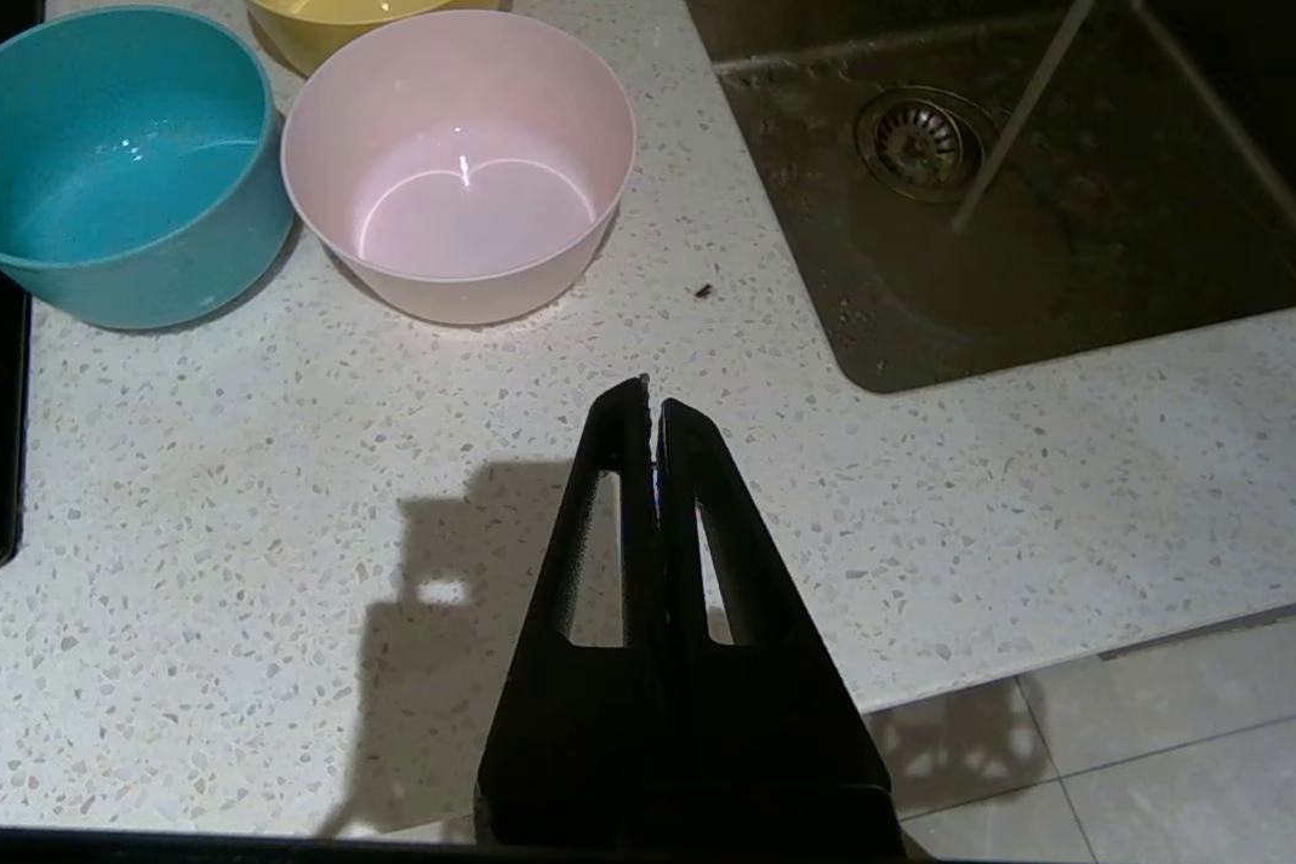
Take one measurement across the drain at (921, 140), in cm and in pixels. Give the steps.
Physical size ≈ 9.5 cm
Endpoints: (863, 109), (976, 170)
Apparent size = √((976 - 863)² + (170 - 109)²) = 128 px
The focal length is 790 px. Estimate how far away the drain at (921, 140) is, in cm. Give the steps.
Depth = focal length · physical size / apparent size = 790 · 9.5 / 128 = 58.6 cm
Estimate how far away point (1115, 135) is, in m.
0.58
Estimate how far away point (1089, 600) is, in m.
0.25
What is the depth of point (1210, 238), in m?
0.54
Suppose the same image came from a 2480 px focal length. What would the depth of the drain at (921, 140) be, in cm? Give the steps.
Depth = focal length · physical size / apparent size = 2480 · 9.5 / 128 = 184.1 cm
